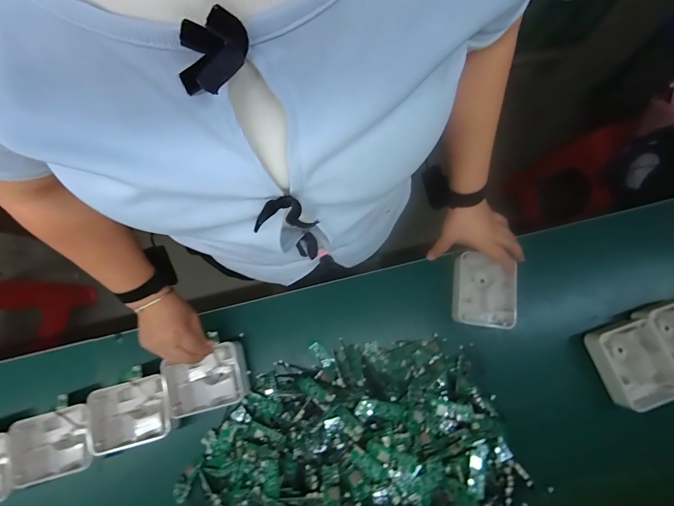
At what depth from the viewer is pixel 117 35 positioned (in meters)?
0.151

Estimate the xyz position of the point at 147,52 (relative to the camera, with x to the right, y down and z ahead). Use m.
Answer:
(-0.092, -0.097, 0.157)

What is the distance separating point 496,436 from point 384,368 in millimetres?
197

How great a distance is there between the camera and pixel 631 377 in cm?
53.4

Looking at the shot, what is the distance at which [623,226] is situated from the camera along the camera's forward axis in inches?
28.81

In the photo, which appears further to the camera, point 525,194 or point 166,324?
point 525,194

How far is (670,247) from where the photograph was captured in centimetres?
65.0

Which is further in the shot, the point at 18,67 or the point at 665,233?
the point at 665,233

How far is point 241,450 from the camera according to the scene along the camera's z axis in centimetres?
51.0

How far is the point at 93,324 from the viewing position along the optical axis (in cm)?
122.6

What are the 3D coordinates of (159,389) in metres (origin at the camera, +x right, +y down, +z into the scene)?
(-0.307, 0.235, 0.557)

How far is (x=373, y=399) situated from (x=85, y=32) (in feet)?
1.712

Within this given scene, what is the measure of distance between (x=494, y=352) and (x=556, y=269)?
261mm

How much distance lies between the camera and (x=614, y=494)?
0.595 metres

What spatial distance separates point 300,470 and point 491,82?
608 mm

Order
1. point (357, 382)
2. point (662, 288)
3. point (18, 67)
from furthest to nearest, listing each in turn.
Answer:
point (662, 288)
point (357, 382)
point (18, 67)

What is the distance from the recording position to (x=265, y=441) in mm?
512

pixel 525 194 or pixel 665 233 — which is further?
pixel 525 194

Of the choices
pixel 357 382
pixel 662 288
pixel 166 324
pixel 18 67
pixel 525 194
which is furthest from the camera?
pixel 525 194

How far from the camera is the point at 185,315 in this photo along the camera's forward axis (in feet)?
1.651

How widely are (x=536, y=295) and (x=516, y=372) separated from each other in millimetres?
195

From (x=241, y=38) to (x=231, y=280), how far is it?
0.983 metres

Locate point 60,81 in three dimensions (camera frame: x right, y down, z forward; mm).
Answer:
(-137, -85, 159)
